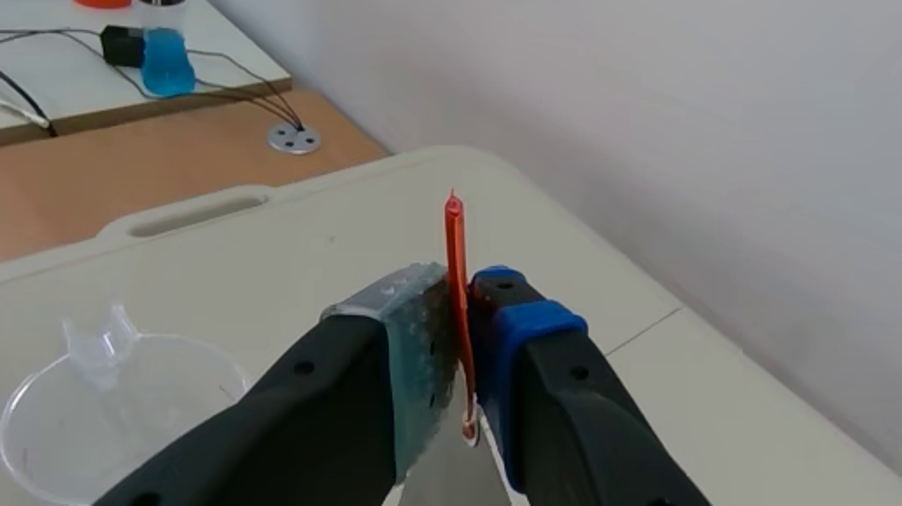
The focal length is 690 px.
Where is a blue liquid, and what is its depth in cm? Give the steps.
Position in the image: (165, 74)
Edges: (169, 28), (169, 95)
Apparent size = 95 - 28 = 67 px
Real size ~ 9.0 cm
Depth = focal length * real size / apparent size = 690 * 9.0 / 67 = 92.7 cm
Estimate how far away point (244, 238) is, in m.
0.496
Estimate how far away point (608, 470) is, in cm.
7.1
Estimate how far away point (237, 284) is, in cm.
46.3
